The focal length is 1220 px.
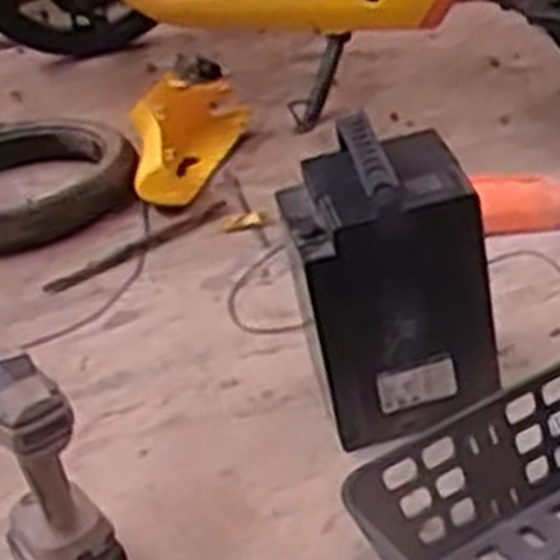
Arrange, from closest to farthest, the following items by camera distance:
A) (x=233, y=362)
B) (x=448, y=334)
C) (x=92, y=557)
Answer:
(x=92, y=557)
(x=448, y=334)
(x=233, y=362)

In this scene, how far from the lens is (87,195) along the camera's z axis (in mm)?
1808

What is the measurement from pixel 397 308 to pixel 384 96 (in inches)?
36.88

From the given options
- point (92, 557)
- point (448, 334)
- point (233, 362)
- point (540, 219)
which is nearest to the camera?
point (92, 557)

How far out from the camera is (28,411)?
1.003 metres

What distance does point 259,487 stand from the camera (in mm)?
1265

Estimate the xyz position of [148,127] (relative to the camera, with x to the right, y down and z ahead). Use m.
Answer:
(-0.185, -0.217, 1.753)

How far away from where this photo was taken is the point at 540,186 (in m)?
1.648

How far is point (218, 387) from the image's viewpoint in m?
1.427

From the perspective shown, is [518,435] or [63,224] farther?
[63,224]

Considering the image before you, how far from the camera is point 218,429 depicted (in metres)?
1.351

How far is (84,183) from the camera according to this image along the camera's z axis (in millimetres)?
1884

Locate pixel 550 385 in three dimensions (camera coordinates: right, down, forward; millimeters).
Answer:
(263, 103, 1173)

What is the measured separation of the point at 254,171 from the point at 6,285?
1.375ft

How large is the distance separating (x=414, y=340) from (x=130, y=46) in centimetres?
122.8

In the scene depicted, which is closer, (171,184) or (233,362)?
(233,362)

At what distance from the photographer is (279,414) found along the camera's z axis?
1362 mm

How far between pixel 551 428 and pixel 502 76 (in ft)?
3.389

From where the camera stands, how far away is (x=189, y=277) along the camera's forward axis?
5.302ft

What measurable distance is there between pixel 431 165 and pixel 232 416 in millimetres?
381

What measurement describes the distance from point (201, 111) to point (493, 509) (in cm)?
95.7

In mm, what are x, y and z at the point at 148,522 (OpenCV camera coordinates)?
(-132, 246, 1251)

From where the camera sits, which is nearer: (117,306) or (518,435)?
(518,435)
